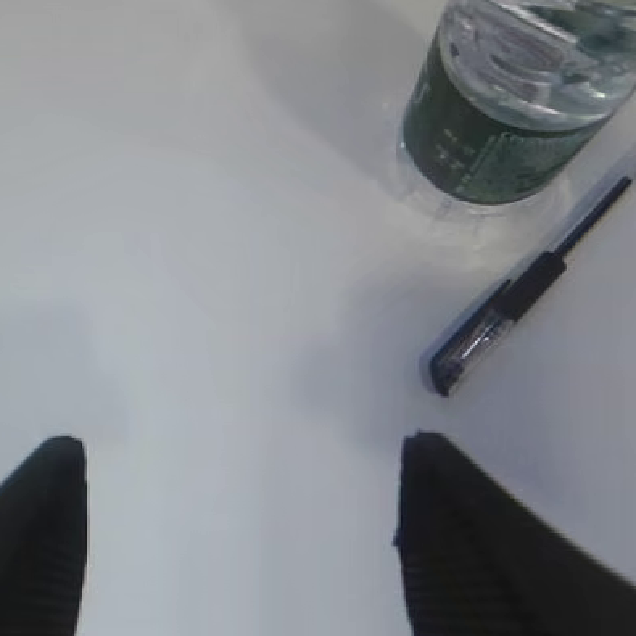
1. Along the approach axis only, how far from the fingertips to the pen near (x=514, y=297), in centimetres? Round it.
17 centimetres
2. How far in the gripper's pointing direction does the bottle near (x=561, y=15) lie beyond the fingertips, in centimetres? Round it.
10 centimetres
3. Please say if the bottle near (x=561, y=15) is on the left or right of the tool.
right
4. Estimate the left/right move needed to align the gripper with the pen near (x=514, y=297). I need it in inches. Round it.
right 4 inches
